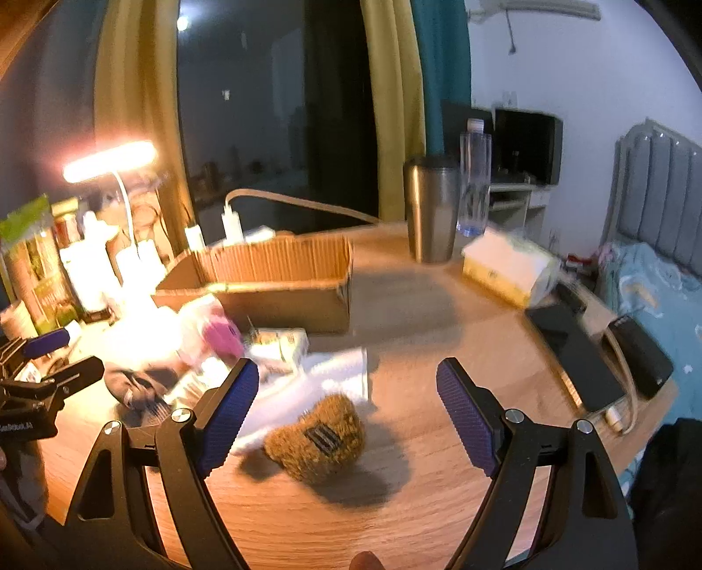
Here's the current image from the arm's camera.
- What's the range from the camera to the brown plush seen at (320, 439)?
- 164 mm
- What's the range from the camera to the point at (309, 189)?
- 1027 mm
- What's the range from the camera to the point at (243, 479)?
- 159 mm
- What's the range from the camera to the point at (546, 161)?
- 1138 mm
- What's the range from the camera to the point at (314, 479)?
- 149 mm
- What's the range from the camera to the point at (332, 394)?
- 200 mm
